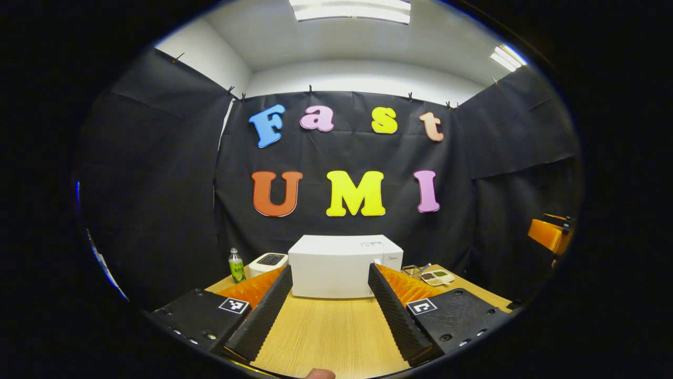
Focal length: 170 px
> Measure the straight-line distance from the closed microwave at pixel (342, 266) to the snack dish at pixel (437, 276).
Approx. 48.6 cm
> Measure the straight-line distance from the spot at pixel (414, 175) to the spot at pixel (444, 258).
Approx. 64.0 cm
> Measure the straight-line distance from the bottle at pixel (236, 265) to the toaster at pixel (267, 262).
Approx. 14.0 cm
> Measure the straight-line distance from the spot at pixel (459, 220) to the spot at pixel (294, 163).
Approx. 111.7 cm
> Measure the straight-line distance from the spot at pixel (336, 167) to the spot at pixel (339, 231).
Approx. 41.1 cm
